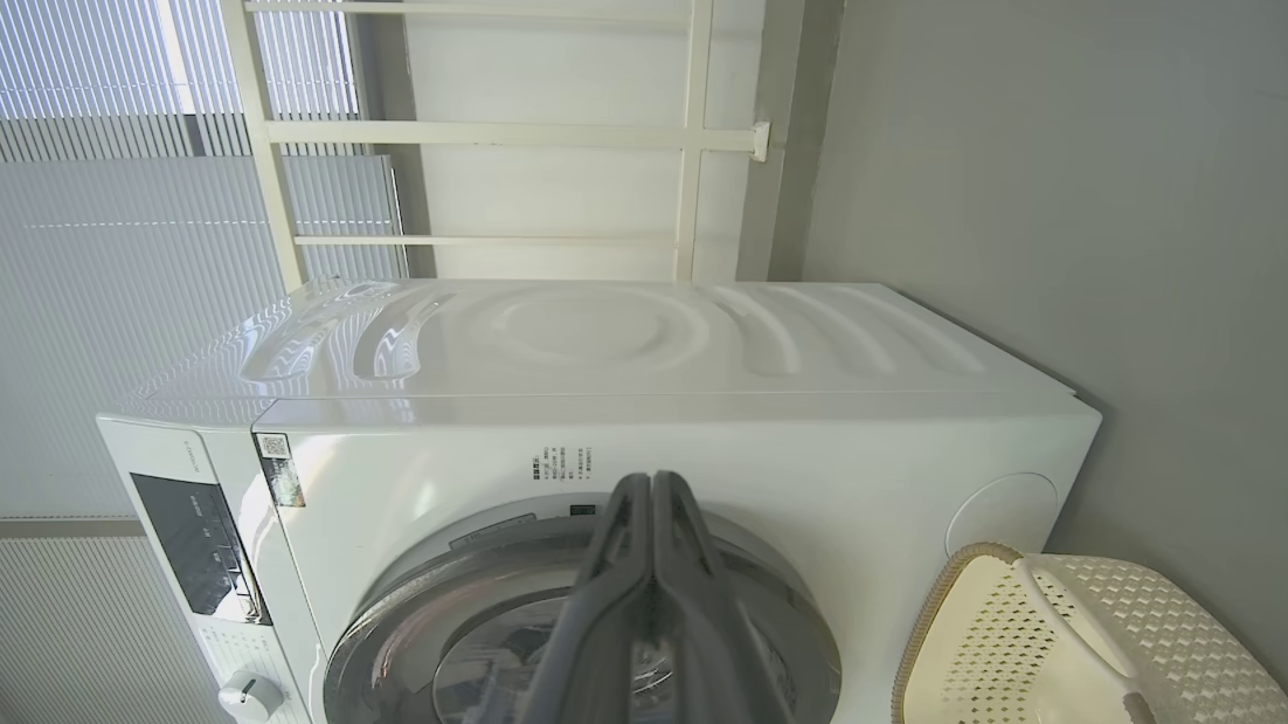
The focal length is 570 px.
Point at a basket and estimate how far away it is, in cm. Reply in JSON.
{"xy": [1207, 655], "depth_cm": 32.2}
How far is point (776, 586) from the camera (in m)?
0.424
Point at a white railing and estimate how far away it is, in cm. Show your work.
Position in the image: (472, 130)
Endpoints: (248, 134), (704, 122)
Apparent size = sqrt((704 - 248)^2 + (134 - 122)^2) = 456 px
Real size ≈ 74.9 cm
Distance from the camera = focal length * real size / apparent size = 570 * 74.9 / 456 = 93.6 cm
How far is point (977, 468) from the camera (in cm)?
44.7
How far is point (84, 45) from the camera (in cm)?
88.9
